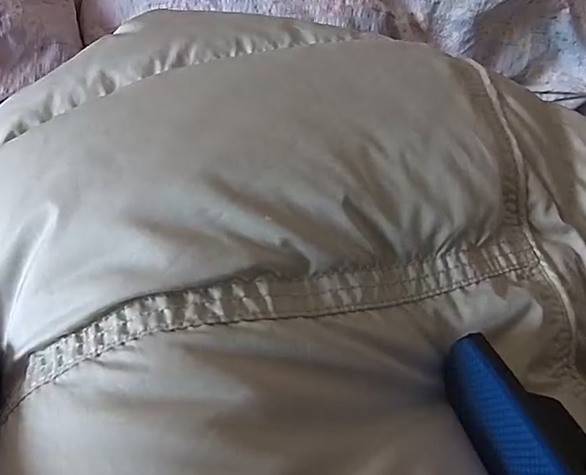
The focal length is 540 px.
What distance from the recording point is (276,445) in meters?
0.094

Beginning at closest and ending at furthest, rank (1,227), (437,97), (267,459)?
(267,459) → (1,227) → (437,97)

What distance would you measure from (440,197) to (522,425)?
6.0 centimetres

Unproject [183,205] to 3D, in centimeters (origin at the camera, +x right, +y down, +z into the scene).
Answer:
(-2.2, -0.7, 10.8)

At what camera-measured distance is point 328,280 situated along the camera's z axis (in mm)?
115

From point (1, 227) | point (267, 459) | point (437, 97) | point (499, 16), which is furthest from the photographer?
point (499, 16)

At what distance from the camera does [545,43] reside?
35.9 centimetres

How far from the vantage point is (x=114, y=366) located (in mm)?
97

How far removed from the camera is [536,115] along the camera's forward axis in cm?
15.9

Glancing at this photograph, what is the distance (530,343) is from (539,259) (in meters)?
0.024

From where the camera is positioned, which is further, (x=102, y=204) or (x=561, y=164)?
(x=561, y=164)

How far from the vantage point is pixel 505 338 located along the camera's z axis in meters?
0.125

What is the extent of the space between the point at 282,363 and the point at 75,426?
0.137 ft

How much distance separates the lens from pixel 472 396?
0.353ft

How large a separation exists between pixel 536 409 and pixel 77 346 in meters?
0.090

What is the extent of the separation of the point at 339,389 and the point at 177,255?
0.042 meters

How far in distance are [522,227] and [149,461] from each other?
11.1 centimetres

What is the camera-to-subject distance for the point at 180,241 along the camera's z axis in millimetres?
105

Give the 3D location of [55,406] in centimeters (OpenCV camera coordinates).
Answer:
(-4.6, 3.4, 9.5)

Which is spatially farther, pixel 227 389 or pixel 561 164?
pixel 561 164

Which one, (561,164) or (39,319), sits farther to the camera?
(561,164)

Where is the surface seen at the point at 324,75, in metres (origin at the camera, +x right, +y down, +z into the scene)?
(0.009, -0.042, 0.135)

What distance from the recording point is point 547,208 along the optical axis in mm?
144
